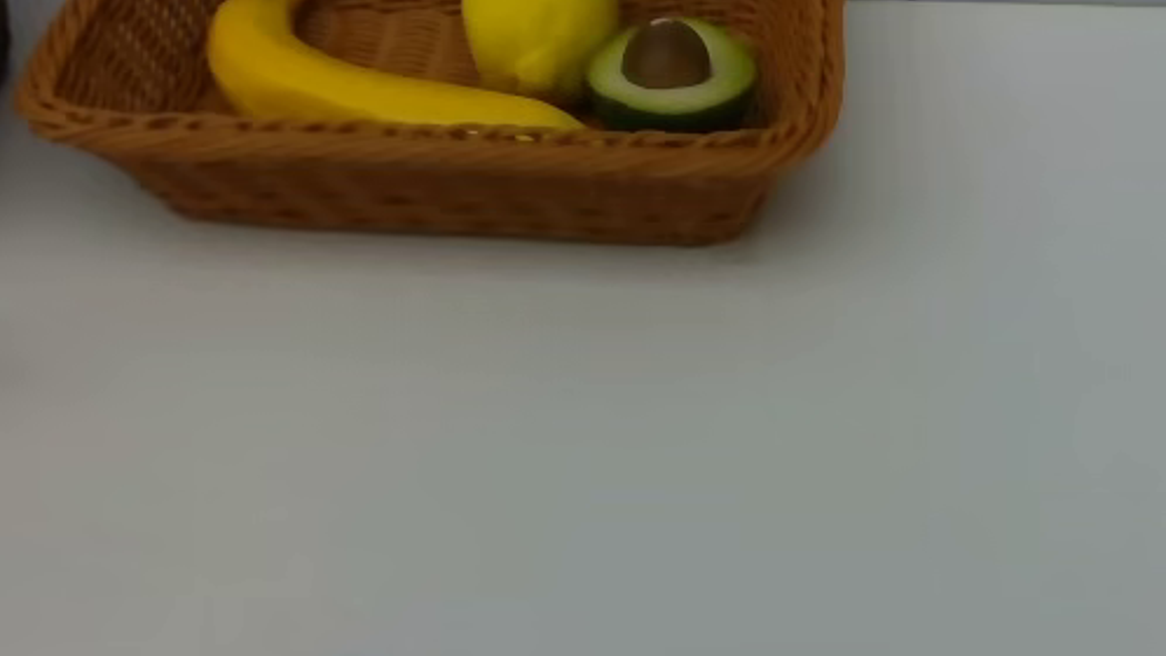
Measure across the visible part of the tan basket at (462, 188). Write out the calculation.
True span ~ 29.2 cm
Opposite edges: (42, 36), (843, 64)
Span in pixels = sqrt((843 - 42)**2 + (64 - 36)**2) = 801 px
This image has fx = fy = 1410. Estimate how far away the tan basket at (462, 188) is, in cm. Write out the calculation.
Distance = focal length * true span / span in pixels = 1410 * 29.2 / 801 = 51.4 cm
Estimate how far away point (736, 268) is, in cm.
54.5
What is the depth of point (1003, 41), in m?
0.646
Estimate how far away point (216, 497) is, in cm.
47.0
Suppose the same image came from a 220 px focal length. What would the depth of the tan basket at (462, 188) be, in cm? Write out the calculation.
Distance = focal length * true span / span in pixels = 220 * 29.2 / 801 = 8.0 cm
